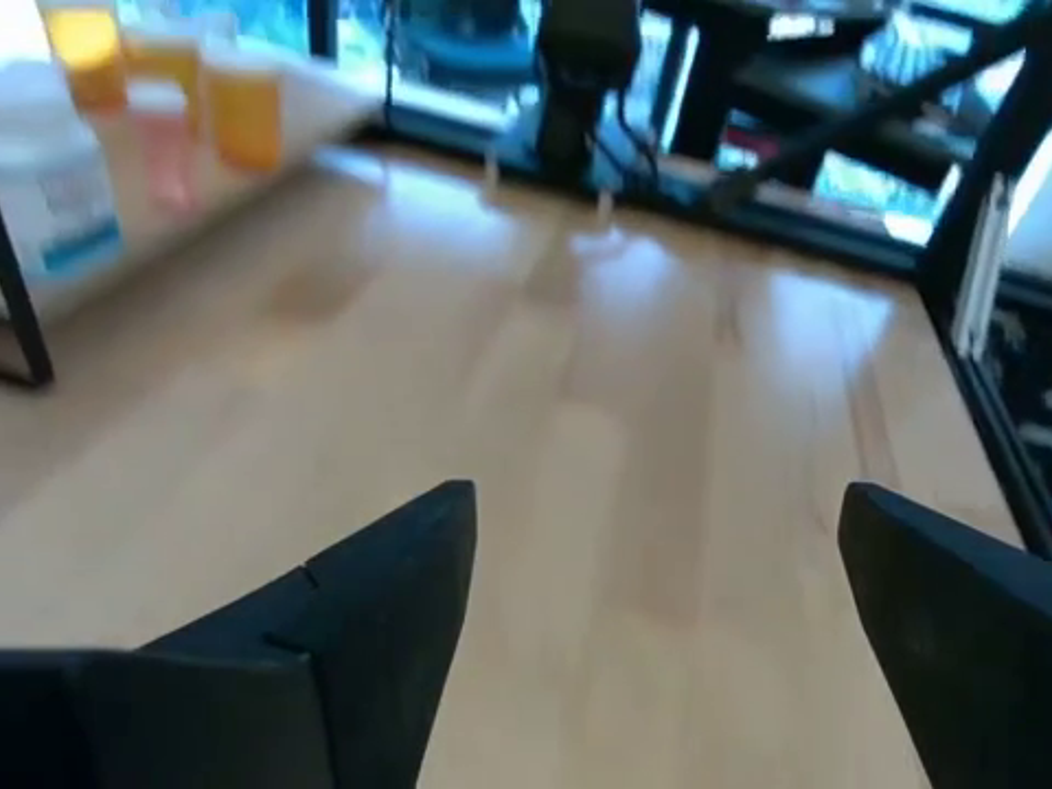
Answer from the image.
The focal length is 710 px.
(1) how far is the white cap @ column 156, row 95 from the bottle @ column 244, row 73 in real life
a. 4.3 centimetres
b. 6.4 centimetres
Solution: b.
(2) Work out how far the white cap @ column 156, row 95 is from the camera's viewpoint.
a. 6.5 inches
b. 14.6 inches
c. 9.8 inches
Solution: b.
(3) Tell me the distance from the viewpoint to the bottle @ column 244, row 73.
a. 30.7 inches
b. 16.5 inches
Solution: b.
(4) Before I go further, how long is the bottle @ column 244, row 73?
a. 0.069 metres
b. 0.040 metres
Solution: a.
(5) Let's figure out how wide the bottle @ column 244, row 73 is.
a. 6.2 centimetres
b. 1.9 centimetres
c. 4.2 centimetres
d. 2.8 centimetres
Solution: c.
